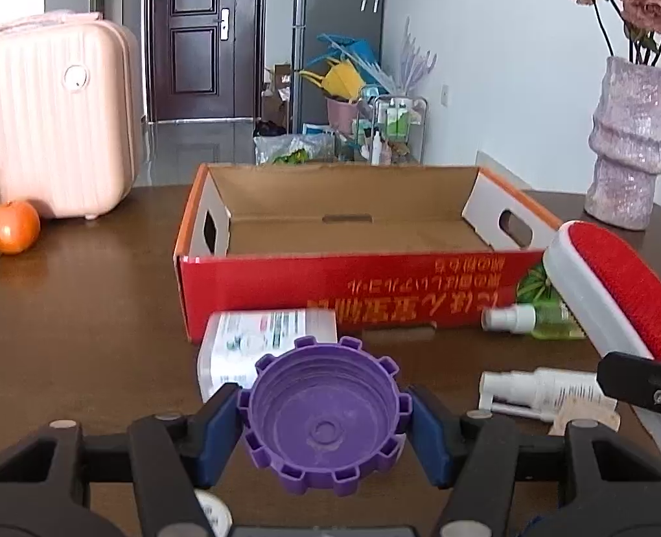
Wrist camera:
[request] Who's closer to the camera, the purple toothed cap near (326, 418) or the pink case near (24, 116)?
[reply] Pretty sure it's the purple toothed cap.
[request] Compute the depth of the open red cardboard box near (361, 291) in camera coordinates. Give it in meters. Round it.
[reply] It's 0.34 m away.
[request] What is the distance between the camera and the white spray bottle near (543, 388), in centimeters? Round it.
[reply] 28 cm from the camera.
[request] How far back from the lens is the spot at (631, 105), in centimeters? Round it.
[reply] Depth: 53 cm.
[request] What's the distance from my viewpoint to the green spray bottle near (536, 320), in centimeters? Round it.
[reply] I'd say 36 cm.
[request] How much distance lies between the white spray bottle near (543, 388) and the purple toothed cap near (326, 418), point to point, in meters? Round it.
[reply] It comes to 0.20 m.
